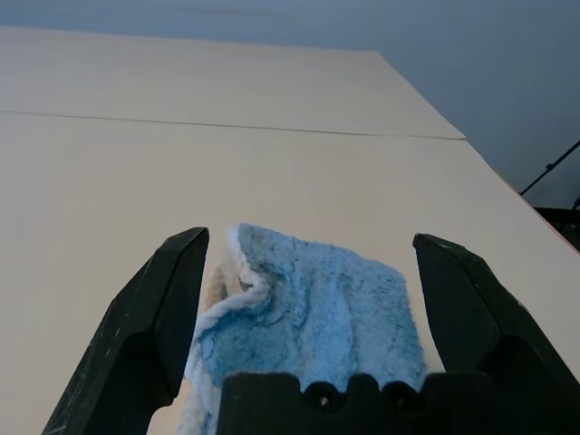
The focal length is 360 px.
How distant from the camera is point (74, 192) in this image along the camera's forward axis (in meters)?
0.31

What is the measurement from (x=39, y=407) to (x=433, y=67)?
1043mm

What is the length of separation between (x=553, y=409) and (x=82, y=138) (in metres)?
0.44

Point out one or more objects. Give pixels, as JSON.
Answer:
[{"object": "crumpled blue rag", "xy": [308, 317]}]

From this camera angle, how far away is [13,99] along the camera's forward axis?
0.45 meters

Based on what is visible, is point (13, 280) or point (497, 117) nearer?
point (13, 280)

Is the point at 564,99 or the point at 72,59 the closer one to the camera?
the point at 72,59

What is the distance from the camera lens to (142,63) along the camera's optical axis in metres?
0.61

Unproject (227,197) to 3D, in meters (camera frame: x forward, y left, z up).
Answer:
(0.330, 0.053, 0.019)

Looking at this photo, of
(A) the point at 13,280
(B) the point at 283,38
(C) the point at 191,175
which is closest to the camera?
(A) the point at 13,280

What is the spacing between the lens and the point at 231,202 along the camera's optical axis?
0.32 m

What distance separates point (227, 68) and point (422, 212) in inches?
17.81

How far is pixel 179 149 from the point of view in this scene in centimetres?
38.4

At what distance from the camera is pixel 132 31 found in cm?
79.1

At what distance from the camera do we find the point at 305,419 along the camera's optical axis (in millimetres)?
55

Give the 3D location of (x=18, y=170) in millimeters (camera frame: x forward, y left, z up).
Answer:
(329, 249, 43)

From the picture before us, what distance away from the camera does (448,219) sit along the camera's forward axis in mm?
315
